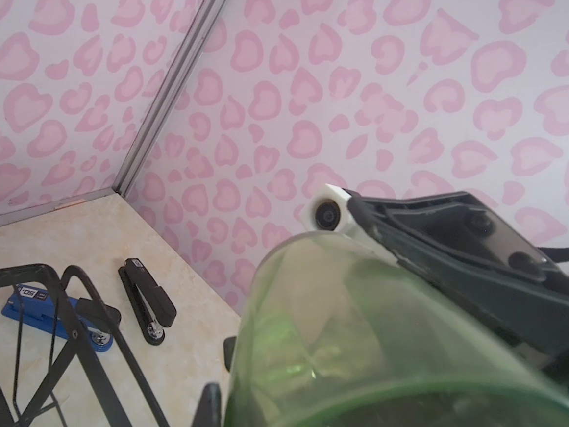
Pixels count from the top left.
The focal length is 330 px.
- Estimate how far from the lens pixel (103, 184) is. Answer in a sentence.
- Pixel (103, 184) appears at a camera distance of 28.1 in.
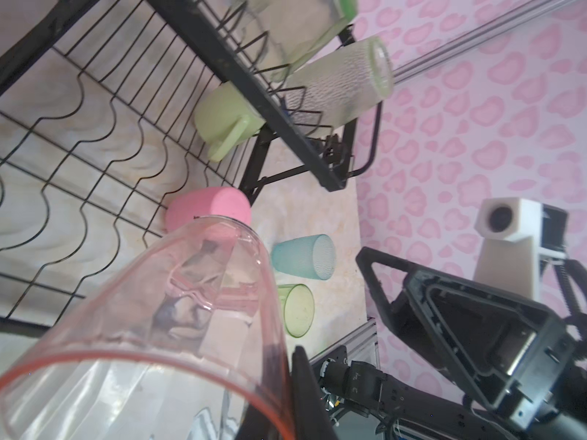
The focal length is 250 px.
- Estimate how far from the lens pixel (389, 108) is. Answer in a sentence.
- Pixel (389, 108) appears at a camera distance of 33.1 in.
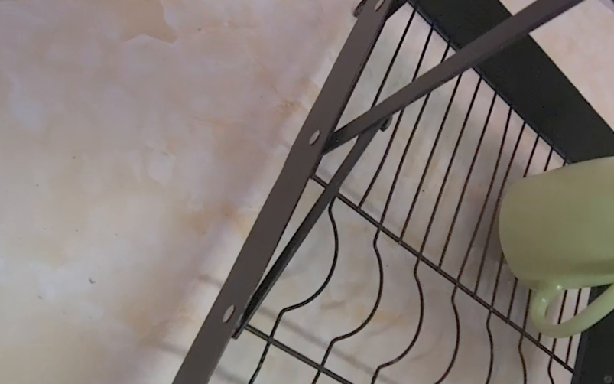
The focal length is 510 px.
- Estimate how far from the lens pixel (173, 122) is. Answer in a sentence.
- Pixel (173, 122) appears at a camera distance of 11.7 in.
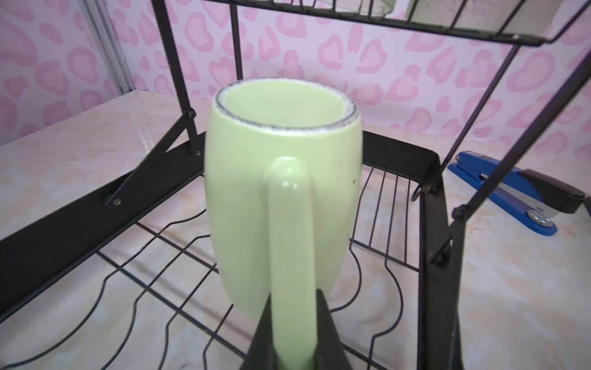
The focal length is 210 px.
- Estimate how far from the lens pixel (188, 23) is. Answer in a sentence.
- Pixel (188, 23) appears at a camera distance of 18.7 in.
